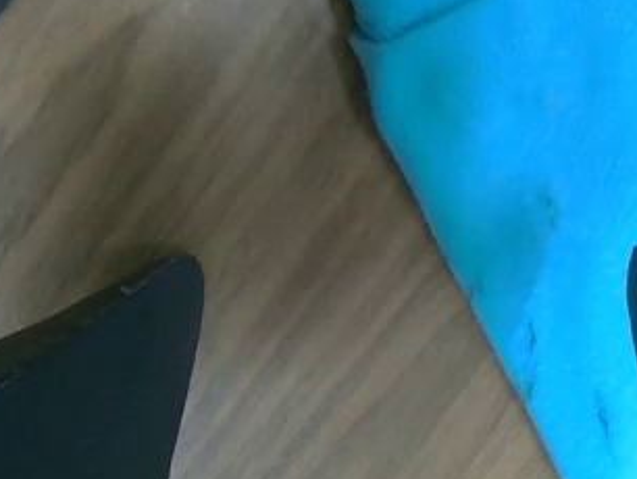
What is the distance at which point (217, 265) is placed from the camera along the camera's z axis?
0.161 meters

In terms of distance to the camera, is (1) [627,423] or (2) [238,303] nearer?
(2) [238,303]

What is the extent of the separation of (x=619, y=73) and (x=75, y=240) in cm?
11.0

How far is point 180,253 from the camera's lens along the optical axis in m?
0.158

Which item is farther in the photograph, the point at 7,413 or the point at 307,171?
the point at 307,171

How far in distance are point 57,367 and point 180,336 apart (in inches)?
1.66

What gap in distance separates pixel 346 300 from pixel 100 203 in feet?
0.166

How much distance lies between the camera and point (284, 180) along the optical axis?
158 millimetres

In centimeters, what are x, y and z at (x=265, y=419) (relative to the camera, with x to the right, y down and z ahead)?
(-1.0, 3.6, 17.4)

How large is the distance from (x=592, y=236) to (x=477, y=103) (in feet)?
0.142

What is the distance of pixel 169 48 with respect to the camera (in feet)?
0.476

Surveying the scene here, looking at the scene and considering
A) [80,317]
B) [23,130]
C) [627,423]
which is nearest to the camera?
[80,317]

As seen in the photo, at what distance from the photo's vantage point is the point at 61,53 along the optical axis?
14.2 cm

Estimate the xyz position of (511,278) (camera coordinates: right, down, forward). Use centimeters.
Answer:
(4.1, 0.8, 17.3)

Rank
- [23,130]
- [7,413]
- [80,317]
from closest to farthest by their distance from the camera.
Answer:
1. [7,413]
2. [80,317]
3. [23,130]

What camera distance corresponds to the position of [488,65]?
0.153 m

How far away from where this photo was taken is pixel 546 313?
0.178 metres

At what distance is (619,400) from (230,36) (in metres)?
0.122

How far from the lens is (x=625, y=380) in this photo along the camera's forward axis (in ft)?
0.621

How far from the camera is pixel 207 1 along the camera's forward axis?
14.3 centimetres

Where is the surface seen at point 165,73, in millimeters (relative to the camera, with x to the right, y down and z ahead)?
(-26, -29, 146)

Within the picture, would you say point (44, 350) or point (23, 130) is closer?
point (44, 350)

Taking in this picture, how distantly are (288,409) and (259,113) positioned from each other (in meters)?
0.062
